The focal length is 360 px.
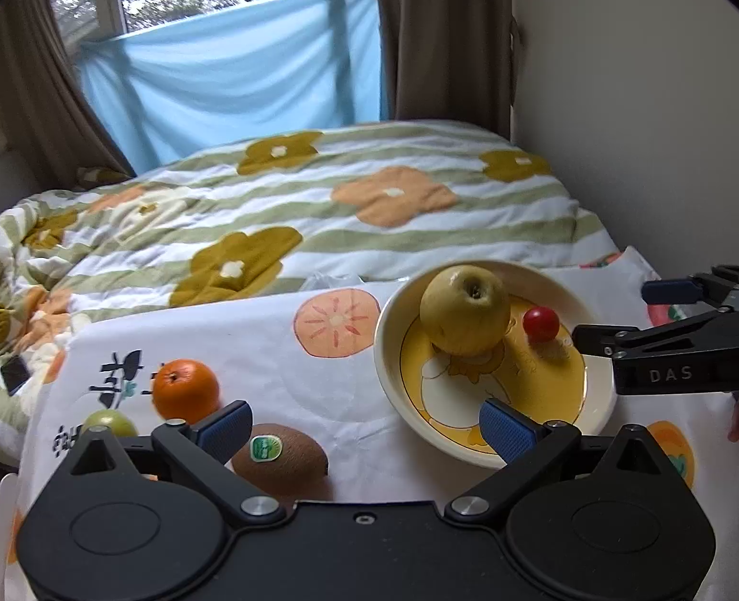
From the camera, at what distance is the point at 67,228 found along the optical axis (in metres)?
0.831

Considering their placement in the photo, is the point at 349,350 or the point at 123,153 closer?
the point at 349,350

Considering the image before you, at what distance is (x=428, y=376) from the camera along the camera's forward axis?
0.271 metres

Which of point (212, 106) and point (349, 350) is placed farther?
point (212, 106)

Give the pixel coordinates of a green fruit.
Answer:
(110, 422)

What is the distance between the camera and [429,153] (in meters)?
0.965

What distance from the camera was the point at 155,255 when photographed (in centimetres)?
75.6

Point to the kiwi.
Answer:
(280, 457)

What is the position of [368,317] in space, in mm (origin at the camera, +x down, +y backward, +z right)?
(15, -325, -1)

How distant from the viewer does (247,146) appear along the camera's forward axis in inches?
43.02

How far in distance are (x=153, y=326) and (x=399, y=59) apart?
1267mm

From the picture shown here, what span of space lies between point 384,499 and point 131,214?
1.040 metres

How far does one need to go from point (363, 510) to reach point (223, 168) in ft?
3.824

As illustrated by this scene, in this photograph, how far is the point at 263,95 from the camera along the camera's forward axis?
1.263 metres

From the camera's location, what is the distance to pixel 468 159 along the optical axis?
0.951 m

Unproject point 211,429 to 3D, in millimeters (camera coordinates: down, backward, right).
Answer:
(42, -104, -52)

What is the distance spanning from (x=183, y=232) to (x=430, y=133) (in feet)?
2.633

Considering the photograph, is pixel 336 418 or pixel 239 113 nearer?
pixel 336 418

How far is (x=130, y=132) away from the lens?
1198 millimetres
